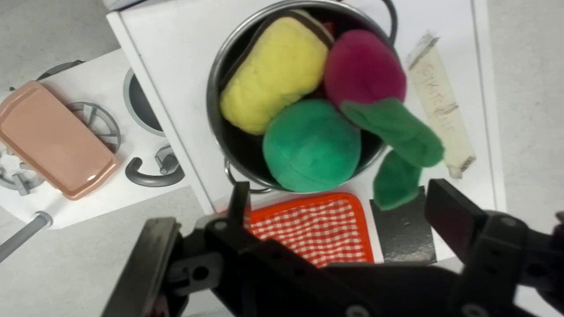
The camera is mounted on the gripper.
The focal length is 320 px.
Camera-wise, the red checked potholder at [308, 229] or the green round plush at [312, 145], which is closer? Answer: It looks like the green round plush is nearer.
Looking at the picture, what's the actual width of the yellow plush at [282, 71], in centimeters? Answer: Somewhere near 4.1 cm.
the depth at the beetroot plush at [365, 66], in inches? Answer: The camera is 6.7 in from the beetroot plush at [365, 66].
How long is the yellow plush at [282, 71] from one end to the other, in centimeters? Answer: It measures roughly 7.8 cm.
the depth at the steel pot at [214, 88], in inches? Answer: Depth: 7.9 in.
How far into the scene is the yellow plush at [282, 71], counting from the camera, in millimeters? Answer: 188 mm from the camera.
